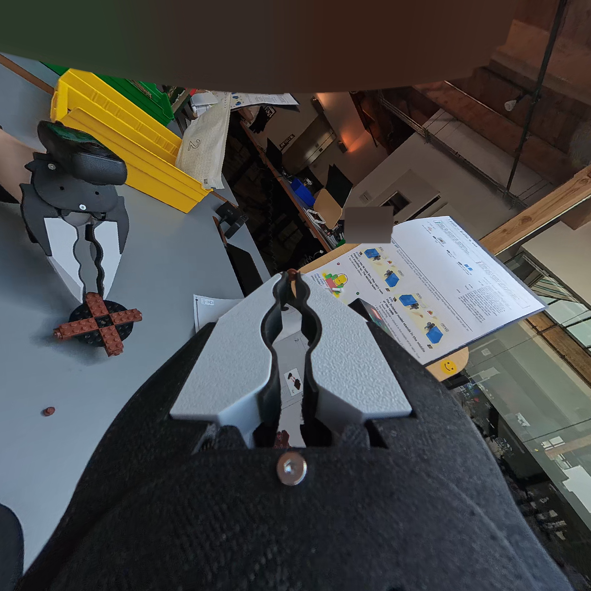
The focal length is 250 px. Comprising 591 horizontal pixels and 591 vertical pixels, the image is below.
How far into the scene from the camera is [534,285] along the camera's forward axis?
3.215 metres

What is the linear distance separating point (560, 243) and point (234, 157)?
488.0cm

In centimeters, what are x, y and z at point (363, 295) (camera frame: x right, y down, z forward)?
(14.4, 0.1, 52.1)

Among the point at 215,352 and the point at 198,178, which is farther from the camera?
the point at 198,178

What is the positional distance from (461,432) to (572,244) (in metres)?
4.432

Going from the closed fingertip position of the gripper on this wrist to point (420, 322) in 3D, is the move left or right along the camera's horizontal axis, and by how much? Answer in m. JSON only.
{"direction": "right", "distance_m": 0.239}

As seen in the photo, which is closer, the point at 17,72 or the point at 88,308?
the point at 88,308

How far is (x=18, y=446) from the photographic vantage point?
218 millimetres

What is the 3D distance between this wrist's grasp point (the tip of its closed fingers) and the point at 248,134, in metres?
3.241

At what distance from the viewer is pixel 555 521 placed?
2732mm

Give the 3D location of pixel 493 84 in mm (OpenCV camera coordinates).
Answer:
(2661, -2826, 3325)

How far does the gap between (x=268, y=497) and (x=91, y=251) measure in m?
0.411

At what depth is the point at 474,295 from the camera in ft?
1.539

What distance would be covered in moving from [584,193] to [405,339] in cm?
284.2

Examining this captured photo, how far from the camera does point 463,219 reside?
161.93 inches

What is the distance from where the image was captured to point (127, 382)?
1.032 ft

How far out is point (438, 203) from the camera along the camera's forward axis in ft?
14.390

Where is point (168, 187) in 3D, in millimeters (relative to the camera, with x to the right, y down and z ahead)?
(-304, -259, 595)

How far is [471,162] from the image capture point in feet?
12.851

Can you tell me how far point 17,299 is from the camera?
28.2 centimetres

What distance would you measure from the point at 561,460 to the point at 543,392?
69.9 centimetres

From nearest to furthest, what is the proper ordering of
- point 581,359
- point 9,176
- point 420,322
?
point 9,176 → point 420,322 → point 581,359

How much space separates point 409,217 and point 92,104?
16.076 ft

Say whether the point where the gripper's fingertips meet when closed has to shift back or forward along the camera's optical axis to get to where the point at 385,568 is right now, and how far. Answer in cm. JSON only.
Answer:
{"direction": "back", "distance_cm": 11.5}

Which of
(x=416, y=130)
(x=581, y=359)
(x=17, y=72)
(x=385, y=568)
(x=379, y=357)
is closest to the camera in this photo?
(x=385, y=568)

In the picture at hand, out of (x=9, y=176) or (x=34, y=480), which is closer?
(x=34, y=480)

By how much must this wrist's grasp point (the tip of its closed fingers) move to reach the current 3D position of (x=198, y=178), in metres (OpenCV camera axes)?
(-0.242, -0.279, 0.469)
